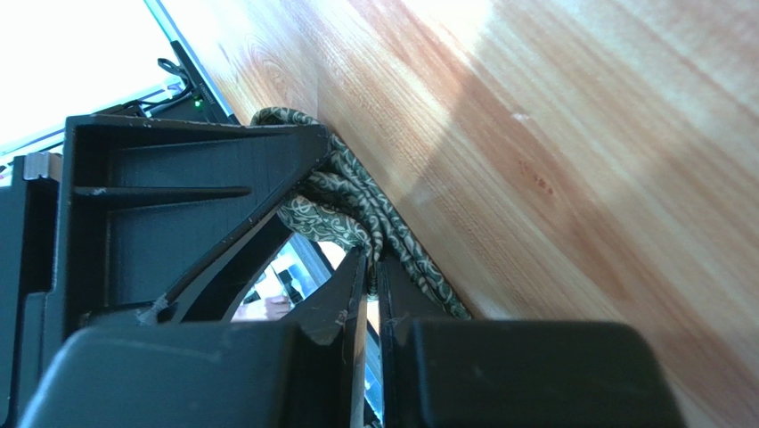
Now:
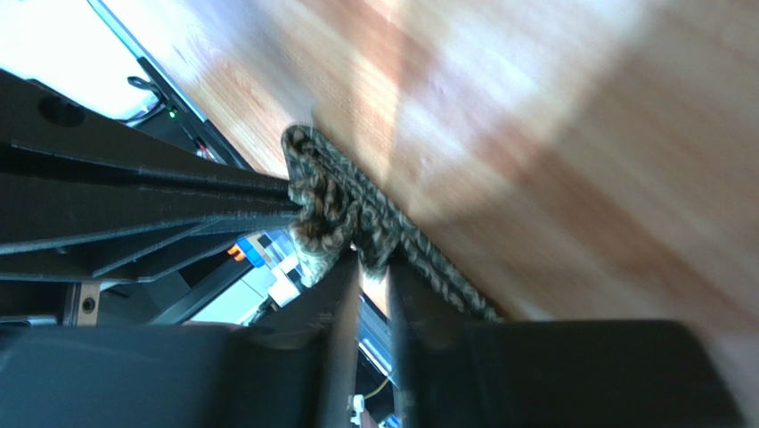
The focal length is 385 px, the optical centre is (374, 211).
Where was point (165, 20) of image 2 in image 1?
[219, 20]
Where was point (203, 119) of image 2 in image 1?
[228, 113]
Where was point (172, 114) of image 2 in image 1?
[197, 103]
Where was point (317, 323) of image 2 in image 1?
on the gripper
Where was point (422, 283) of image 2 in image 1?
on the gripper
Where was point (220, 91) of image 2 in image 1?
[261, 99]
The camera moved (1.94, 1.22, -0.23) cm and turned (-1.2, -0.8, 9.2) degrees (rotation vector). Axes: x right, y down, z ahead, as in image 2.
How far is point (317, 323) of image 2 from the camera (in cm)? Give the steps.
In image 1: it moves with the camera, so can't triangulate
Depth ≈ 7.8 cm
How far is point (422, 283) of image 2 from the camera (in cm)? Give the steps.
In image 1: it moves with the camera, so can't triangulate
Depth ≈ 10.6 cm
